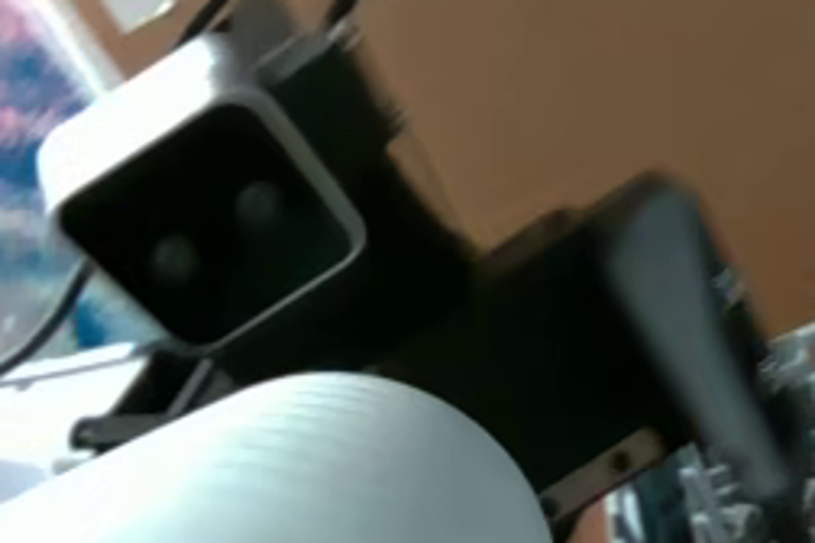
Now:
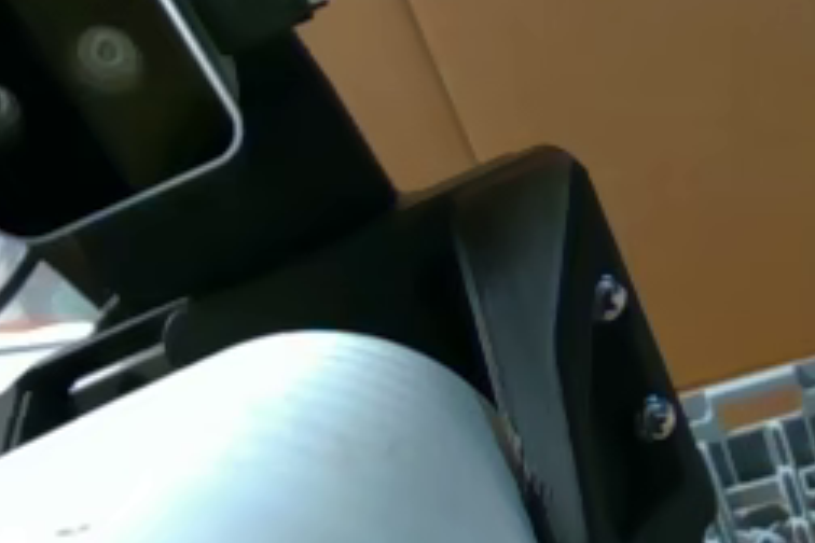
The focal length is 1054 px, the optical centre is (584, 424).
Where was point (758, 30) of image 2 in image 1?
[696, 36]
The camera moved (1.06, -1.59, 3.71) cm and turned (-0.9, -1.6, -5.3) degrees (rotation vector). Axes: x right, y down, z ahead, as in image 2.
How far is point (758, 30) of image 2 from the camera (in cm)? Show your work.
Match in image 1: (696, 36)
Lens distortion: small
Without the rotation = (696, 36) rotated by (0.9, 1.6, 5.3) degrees = (763, 29)
Parallax in x = 763 - 758 = 5 px, too small to triangulate
Depth ≈ 80.0 cm
